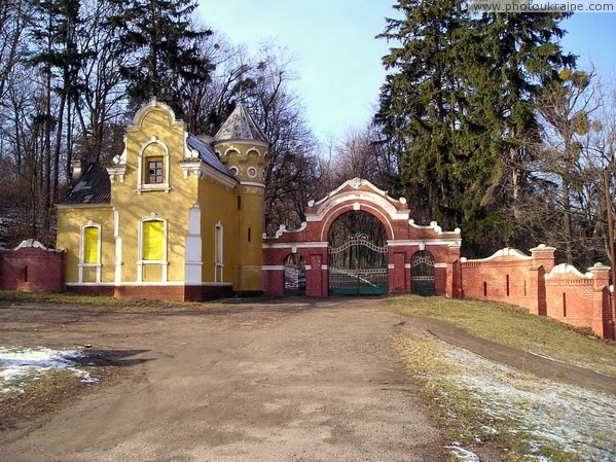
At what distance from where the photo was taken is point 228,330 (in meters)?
15.8

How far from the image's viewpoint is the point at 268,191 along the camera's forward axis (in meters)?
41.6

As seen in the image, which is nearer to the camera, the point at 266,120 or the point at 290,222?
the point at 266,120

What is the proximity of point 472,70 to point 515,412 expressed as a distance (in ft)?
88.4

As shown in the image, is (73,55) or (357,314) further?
(73,55)

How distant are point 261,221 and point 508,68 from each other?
15.7m

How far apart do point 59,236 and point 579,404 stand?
24.5 m

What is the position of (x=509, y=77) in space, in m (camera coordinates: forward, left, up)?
(30.04, -10.94, 8.31)

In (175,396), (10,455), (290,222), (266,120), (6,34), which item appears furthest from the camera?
(290,222)

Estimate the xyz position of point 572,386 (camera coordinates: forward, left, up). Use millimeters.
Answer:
(10605, -5063, -2975)

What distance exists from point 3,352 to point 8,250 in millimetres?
16484

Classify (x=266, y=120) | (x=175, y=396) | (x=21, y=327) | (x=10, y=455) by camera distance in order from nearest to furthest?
(x=10, y=455) < (x=175, y=396) < (x=21, y=327) < (x=266, y=120)

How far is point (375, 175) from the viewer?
49.7 metres

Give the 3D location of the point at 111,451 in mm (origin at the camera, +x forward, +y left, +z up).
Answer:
(6053, 2146, -2405)

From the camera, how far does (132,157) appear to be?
81.8ft

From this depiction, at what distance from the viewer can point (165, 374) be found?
1007cm

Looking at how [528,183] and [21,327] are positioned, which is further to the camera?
[528,183]

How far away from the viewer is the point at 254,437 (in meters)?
6.40

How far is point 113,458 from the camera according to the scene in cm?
583

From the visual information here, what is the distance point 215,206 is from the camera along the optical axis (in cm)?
2635

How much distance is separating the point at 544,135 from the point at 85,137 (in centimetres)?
2673

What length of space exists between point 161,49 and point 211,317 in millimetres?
23080

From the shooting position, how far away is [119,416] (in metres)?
7.43
